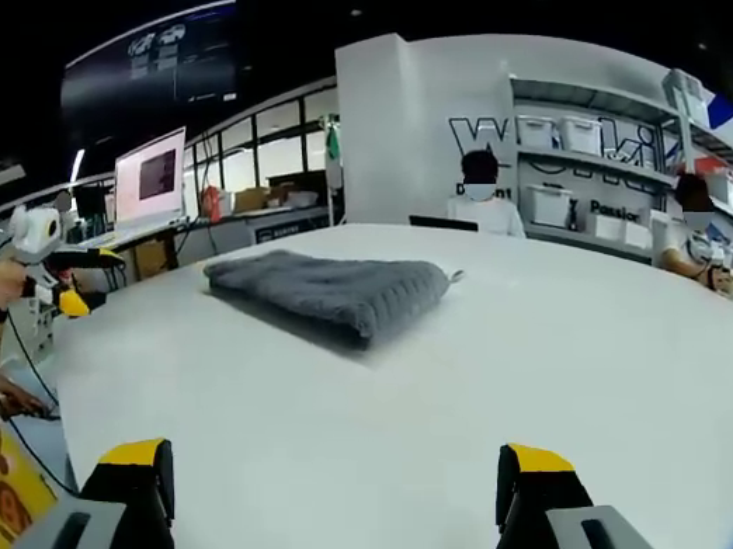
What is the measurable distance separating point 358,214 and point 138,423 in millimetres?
2832

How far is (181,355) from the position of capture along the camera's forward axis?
27.2cm

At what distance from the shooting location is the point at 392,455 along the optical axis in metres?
0.158

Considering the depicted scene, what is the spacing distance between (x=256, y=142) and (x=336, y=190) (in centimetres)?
243.1

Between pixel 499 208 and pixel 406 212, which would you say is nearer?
pixel 499 208

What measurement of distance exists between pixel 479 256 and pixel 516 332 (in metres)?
0.359

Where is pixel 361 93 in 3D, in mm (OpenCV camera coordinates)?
(-4, -1832, 2576)

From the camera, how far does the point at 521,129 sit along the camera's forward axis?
1.707 m

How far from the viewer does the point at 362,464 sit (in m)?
0.152

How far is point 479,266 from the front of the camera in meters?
0.556

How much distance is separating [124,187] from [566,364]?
3.527 feet

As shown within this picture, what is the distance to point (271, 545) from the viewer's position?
0.310 ft

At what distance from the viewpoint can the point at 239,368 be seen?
25.3 cm

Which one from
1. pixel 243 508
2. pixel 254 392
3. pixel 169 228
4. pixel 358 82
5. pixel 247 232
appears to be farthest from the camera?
pixel 358 82

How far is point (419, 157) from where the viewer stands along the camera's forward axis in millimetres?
2555

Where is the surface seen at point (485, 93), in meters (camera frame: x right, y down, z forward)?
(1.089, -1.639, 2.136)

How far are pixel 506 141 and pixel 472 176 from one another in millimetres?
1076

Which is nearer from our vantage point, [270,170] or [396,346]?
[396,346]

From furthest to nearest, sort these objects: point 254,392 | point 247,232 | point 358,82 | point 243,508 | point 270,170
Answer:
point 270,170, point 358,82, point 247,232, point 254,392, point 243,508

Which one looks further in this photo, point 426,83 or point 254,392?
point 426,83

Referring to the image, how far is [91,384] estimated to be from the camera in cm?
20.2

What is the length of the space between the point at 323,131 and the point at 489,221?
9.216ft

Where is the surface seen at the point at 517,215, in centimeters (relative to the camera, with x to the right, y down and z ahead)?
(87.0, -35.5, 152.6)
